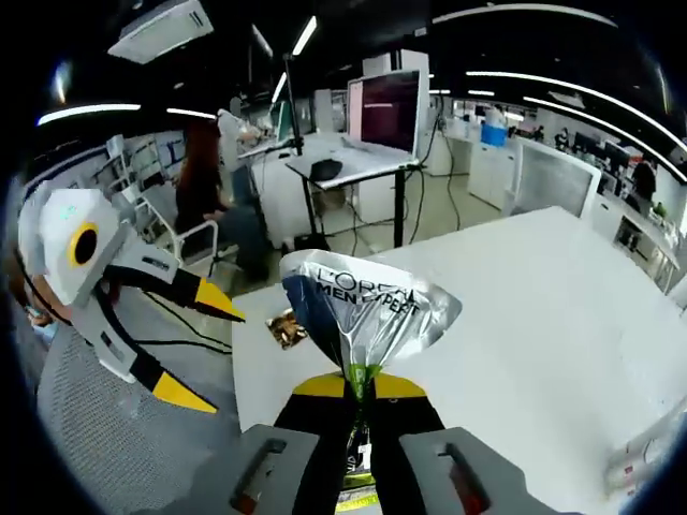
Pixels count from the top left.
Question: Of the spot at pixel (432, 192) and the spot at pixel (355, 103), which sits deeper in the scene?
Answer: The spot at pixel (432, 192)

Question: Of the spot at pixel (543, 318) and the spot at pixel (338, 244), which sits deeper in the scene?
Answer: The spot at pixel (338, 244)

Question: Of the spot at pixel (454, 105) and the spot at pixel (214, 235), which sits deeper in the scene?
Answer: The spot at pixel (454, 105)

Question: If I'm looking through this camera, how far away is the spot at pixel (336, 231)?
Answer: 194 cm

